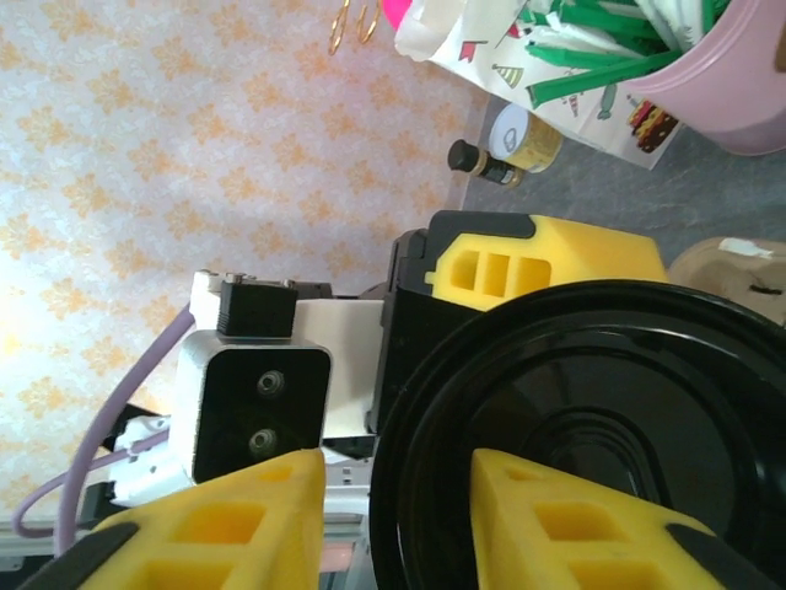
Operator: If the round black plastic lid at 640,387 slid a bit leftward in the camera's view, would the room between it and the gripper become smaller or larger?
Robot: Smaller
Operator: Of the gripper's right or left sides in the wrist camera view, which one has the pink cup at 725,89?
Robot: Right
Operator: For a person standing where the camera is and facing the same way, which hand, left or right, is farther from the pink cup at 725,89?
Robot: Left
